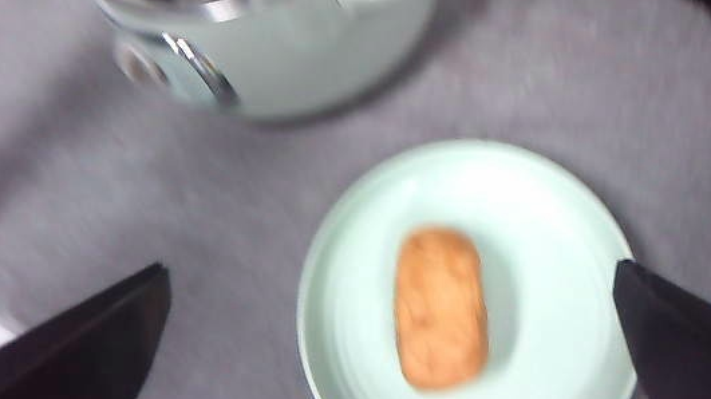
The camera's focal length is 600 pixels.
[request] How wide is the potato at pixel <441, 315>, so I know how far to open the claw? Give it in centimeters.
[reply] Approximately 4.8 cm
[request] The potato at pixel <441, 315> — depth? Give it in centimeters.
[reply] Approximately 32.2 cm
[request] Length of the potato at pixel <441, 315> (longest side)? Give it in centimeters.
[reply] Approximately 8.6 cm
